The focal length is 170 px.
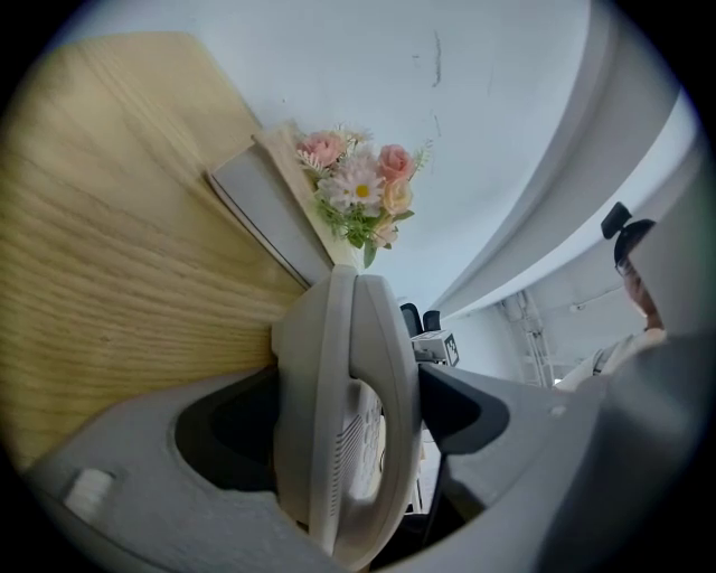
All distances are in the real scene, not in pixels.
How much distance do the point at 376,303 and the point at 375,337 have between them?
0.02 m

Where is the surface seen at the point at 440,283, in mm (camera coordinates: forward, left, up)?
(1041, -543, 7)

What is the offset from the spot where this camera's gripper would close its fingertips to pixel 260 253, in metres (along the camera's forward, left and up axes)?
(0.011, 0.084, 0.078)

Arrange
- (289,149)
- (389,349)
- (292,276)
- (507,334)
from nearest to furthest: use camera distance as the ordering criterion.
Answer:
(389,349) → (289,149) → (292,276) → (507,334)

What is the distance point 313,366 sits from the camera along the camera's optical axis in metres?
0.07

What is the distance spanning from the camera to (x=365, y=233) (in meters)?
0.18

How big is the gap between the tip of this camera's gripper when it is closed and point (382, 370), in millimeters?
47

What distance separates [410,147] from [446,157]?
0.283 ft

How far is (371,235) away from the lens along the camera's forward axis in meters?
0.19

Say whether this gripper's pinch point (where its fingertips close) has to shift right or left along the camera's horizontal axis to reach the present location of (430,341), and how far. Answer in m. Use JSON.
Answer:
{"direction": "right", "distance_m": 0.108}

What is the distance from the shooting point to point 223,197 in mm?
87

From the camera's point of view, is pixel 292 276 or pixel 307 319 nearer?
pixel 307 319

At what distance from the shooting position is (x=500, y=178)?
1.011 ft

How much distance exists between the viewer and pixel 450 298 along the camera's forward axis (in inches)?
61.09

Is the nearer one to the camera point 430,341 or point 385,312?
point 385,312

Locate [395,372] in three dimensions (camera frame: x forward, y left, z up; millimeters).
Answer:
(64, -16, -36)

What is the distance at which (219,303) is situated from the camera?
80mm

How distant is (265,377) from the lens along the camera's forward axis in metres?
0.07

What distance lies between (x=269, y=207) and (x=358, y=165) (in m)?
0.10

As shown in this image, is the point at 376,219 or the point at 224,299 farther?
the point at 376,219

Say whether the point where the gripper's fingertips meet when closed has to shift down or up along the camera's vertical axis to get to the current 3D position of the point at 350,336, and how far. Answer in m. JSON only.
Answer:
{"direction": "up", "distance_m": 0.030}

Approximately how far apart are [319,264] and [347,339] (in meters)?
0.10

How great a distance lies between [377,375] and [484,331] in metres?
3.42

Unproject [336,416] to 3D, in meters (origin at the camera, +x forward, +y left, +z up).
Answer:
(0.061, 0.009, -0.056)

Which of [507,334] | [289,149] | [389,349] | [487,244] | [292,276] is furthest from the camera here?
[507,334]

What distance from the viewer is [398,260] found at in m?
0.60

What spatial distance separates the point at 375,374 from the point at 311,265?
118 mm
